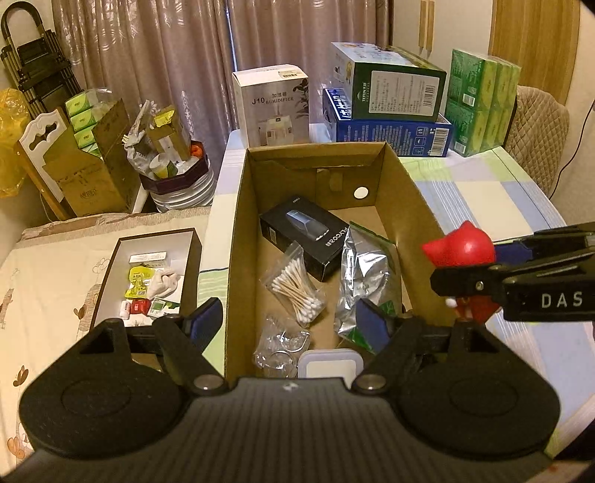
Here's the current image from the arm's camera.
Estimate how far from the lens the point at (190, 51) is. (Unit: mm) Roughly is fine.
It's about 1166 mm away.
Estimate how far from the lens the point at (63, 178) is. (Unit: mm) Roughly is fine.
It's about 783 mm away.
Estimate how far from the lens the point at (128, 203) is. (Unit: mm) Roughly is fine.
It's about 984 mm away.
